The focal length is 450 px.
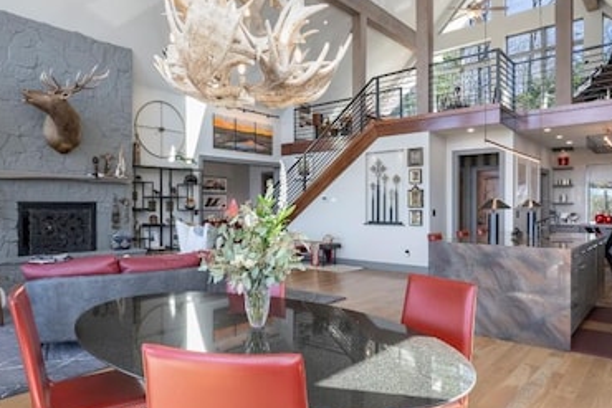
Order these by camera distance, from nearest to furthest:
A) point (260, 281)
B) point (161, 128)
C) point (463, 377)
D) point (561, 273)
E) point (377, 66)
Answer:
1. point (463, 377)
2. point (260, 281)
3. point (561, 273)
4. point (161, 128)
5. point (377, 66)

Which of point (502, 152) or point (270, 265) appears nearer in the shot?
point (270, 265)

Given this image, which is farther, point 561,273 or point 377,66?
point 377,66

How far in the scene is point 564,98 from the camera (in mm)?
7431

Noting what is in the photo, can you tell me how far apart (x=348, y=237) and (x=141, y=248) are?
413cm

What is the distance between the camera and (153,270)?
416 cm

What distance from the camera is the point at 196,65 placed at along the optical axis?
329cm

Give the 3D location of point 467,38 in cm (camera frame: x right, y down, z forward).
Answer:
(452, -464, 1270)

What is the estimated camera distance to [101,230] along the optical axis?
8.00 m

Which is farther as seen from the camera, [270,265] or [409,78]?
[409,78]

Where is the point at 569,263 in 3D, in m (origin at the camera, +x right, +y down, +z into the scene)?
(2.39, 0.54, 4.12)

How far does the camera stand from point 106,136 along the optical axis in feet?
26.6

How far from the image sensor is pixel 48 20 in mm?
7194

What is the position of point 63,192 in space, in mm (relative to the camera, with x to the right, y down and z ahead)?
(-4015, -195, 7535)

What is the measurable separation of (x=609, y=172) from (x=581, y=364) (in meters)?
8.08

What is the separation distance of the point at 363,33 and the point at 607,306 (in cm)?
751

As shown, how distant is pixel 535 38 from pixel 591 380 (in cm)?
1048

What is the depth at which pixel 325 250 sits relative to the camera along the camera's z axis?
962 cm

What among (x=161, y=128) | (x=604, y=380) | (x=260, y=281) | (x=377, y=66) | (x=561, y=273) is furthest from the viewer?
(x=377, y=66)

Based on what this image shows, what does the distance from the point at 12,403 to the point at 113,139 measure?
599 cm

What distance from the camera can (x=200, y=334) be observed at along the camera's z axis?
1.91 m

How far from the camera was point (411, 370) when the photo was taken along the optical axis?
1.51 metres

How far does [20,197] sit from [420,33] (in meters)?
7.47
